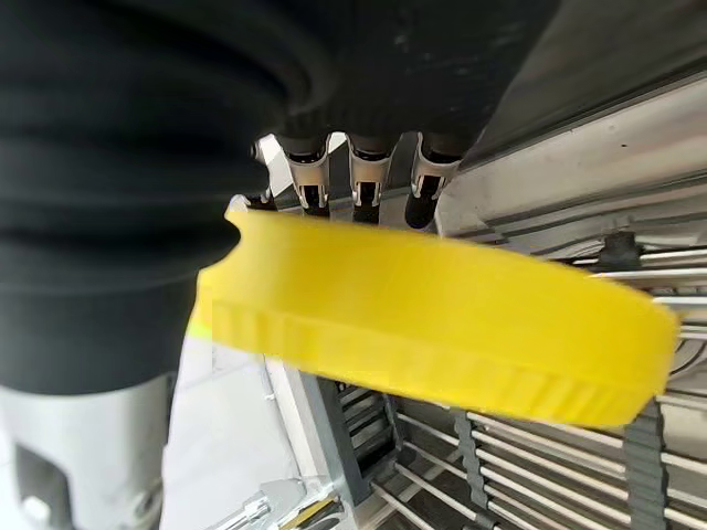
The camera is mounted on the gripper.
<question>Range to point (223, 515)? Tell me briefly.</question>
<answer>Estimated at 16.2 in.</answer>
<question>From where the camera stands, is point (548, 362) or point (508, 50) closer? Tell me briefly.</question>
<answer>Point (508, 50), by the look of it.</answer>
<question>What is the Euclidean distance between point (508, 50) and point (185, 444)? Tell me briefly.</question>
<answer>It's about 17.7 in.</answer>
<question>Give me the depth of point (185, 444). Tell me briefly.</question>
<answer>It's about 15.5 in away.</answer>
